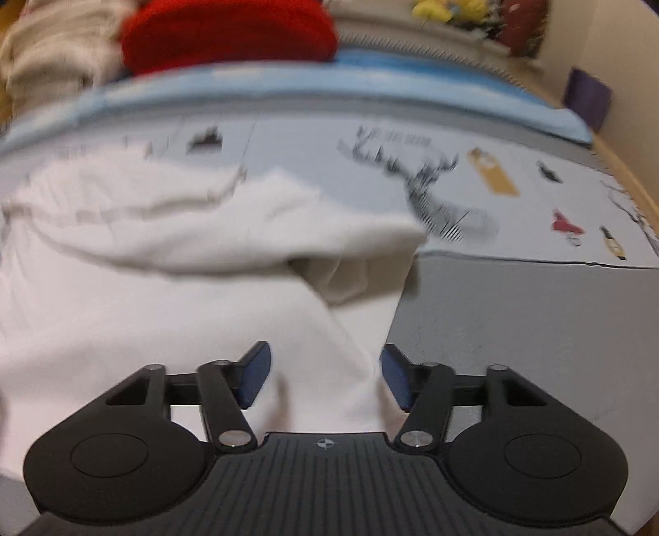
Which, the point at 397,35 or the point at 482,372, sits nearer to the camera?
the point at 482,372

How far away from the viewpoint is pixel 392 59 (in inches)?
30.39

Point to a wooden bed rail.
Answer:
[630,177]

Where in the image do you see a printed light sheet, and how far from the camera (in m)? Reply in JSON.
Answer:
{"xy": [453, 181], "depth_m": 0.384}

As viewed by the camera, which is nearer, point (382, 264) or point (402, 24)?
point (382, 264)

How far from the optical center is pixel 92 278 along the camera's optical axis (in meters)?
0.24

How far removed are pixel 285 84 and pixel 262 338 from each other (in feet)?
1.80

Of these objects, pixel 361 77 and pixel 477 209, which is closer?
pixel 477 209

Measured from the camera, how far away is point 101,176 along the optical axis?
325 mm

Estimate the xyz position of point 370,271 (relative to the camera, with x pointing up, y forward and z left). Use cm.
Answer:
(0.5, 25.5, -3.6)

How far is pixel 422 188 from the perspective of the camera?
365mm

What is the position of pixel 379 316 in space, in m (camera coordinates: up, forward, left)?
(-0.032, 0.248, -0.042)

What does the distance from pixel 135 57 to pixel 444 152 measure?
80.1 centimetres

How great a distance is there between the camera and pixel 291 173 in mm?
361

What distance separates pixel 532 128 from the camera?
0.59 meters

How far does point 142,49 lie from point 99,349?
0.79 meters

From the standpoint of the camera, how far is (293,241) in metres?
0.20

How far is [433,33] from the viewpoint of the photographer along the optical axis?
0.91 metres

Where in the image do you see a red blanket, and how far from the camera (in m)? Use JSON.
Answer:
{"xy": [231, 32], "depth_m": 0.540}

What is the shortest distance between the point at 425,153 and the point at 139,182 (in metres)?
0.40
